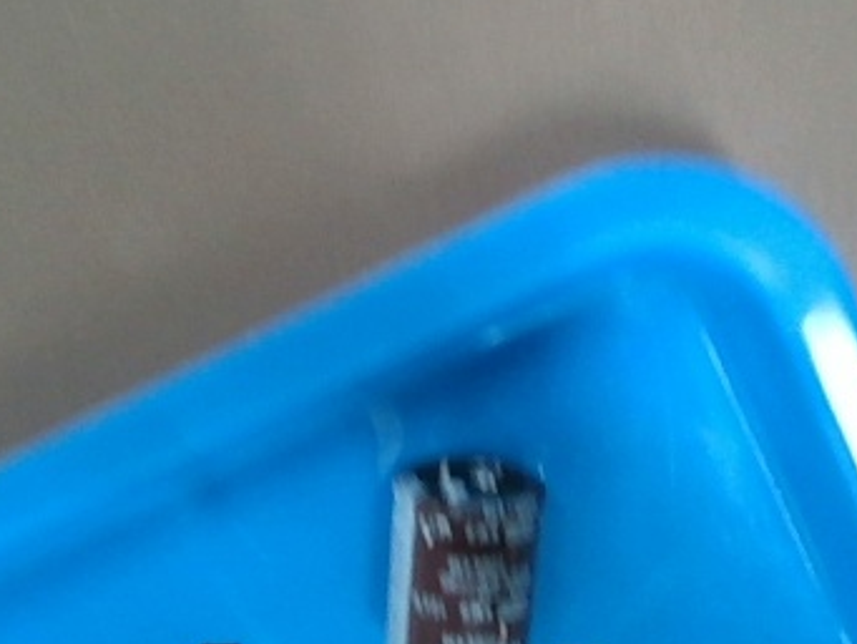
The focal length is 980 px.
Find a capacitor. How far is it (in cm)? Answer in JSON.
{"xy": [463, 509], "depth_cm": 18.0}
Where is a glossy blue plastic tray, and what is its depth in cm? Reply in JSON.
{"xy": [642, 333], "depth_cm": 19.6}
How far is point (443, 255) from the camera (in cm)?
16.4
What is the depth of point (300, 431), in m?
0.207
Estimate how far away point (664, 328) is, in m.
0.195
